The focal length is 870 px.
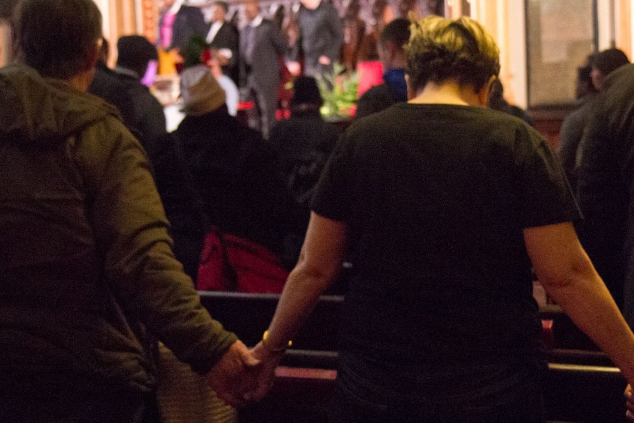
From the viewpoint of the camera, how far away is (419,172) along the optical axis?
59.7 inches

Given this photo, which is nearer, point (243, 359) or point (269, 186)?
point (243, 359)

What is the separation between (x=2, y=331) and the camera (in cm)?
167

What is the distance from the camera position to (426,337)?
1500 mm

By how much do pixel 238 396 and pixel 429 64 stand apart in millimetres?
774

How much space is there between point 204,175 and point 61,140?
1.18m

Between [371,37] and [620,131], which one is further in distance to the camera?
[371,37]

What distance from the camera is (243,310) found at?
2.46 m

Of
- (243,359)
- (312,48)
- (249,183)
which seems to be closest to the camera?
(243,359)

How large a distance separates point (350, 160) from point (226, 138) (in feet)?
4.26

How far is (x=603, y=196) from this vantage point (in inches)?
86.2

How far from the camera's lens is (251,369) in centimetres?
180

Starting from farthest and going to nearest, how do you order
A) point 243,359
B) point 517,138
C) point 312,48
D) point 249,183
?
point 312,48, point 249,183, point 243,359, point 517,138

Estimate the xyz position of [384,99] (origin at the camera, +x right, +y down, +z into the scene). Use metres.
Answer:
(0.25, -0.41, 3.20)

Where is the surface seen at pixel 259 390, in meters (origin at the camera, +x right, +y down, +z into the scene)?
(-0.12, 0.37, 1.83)

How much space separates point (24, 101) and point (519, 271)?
960mm

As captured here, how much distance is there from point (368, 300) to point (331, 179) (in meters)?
0.23

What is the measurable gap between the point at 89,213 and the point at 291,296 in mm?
424

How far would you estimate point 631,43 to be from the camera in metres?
7.10

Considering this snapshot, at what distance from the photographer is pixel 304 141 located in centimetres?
415

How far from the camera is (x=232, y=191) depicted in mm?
2813

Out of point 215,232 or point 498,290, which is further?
point 215,232

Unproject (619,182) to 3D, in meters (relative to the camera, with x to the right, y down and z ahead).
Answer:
(0.76, -0.07, 2.17)
